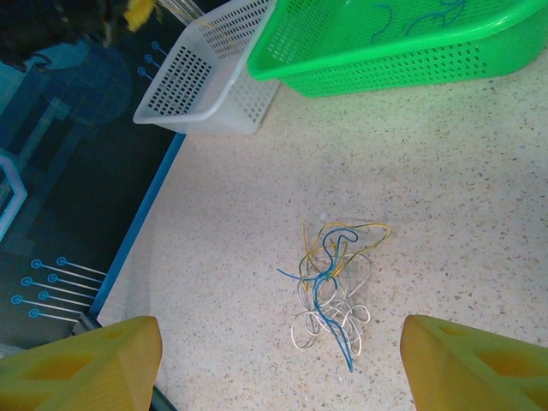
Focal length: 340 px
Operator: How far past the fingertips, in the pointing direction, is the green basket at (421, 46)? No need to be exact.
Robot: Something like 0.25 metres.
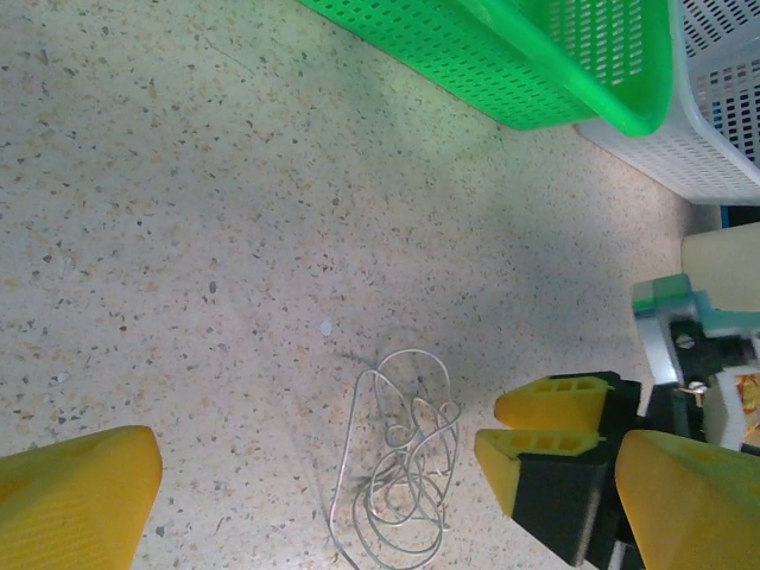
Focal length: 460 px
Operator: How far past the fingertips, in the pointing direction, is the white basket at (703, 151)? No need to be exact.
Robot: Something like 0.33 metres.
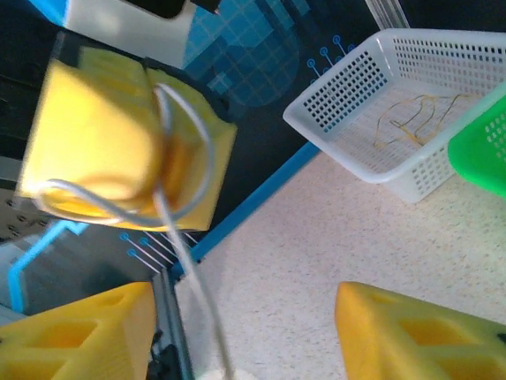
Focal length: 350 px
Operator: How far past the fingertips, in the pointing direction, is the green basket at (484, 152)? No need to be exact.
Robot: Something like 0.29 metres.
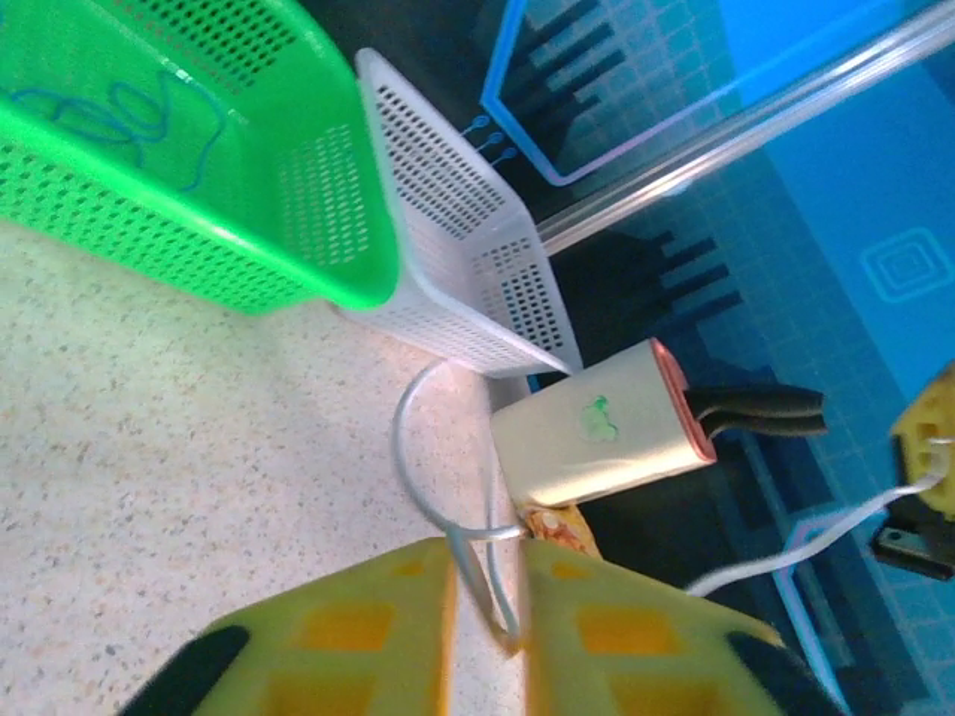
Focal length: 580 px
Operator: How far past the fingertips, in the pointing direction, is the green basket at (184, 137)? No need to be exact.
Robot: Something like 0.37 metres.
